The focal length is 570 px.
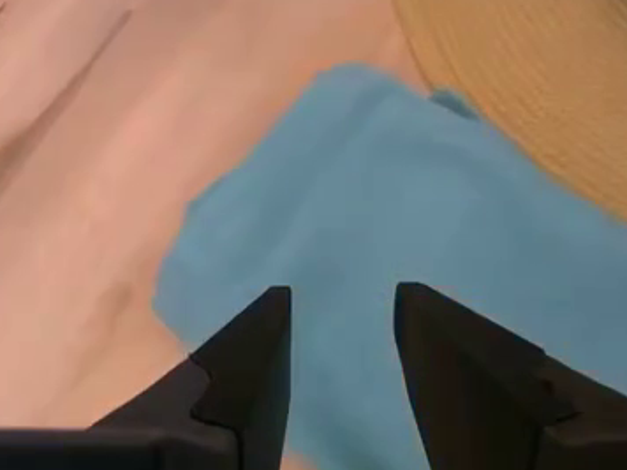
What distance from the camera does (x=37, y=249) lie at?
10.00 inches

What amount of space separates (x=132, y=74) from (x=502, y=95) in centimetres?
17.8

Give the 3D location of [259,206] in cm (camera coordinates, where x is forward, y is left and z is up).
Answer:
(21.7, 2.1, 1.1)

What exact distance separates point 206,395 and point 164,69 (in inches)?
9.71

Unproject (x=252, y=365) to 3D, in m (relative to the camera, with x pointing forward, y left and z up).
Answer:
(0.072, 0.008, -0.016)

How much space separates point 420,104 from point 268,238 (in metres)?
0.083

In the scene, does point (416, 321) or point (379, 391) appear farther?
point (379, 391)

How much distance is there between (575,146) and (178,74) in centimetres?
18.3

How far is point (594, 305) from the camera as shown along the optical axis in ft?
0.608

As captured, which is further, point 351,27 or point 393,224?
point 351,27

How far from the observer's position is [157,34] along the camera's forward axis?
11.41 inches

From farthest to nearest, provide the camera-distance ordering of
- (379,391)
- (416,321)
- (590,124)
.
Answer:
(590,124)
(379,391)
(416,321)

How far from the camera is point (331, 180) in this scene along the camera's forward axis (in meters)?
0.222

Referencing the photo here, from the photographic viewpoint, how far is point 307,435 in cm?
19.3

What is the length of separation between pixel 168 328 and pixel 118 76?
0.136m

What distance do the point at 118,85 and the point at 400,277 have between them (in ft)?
0.574

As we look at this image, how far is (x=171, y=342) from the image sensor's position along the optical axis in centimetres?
22.8

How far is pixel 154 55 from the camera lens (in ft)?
0.934

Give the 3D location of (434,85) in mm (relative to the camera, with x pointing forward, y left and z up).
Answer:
(250, -53, 66)

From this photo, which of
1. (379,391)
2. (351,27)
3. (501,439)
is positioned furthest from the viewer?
(351,27)

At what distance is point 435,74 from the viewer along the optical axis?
25.2 cm

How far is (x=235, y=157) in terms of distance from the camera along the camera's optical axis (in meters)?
0.255

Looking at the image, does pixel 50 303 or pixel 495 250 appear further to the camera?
pixel 50 303
